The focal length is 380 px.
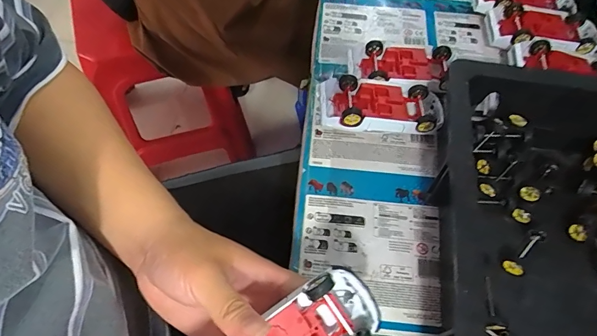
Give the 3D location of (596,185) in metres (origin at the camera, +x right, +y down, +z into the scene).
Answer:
(0.268, 0.016, 0.344)

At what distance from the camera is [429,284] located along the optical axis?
13.14 inches

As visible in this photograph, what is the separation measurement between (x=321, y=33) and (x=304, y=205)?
9.11 inches

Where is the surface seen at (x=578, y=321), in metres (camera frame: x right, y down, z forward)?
(0.232, 0.127, 0.317)

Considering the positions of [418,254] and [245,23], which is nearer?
[418,254]

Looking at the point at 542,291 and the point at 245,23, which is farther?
the point at 245,23

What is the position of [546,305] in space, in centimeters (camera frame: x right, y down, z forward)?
(20.8, 11.5, 32.0)

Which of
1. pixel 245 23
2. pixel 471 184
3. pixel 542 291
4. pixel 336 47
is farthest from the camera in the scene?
pixel 245 23

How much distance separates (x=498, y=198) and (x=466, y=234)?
0.047m

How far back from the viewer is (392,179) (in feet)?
1.262

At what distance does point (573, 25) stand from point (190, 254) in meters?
0.519

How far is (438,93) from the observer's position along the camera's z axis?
1.376 ft

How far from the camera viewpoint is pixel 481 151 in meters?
0.374

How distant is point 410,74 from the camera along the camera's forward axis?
409mm

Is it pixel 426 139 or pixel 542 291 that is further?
pixel 426 139

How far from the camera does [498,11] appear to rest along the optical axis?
469 millimetres

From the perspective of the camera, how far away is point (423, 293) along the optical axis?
0.330 m

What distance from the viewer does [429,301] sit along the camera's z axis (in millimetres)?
327

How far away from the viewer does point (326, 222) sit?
1.179 ft

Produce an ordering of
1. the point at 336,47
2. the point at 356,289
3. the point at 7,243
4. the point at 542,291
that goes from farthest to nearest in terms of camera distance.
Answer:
the point at 336,47 → the point at 542,291 → the point at 356,289 → the point at 7,243

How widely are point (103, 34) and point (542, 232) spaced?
886mm

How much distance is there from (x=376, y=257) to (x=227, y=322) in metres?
0.162

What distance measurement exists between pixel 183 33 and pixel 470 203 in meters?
0.614
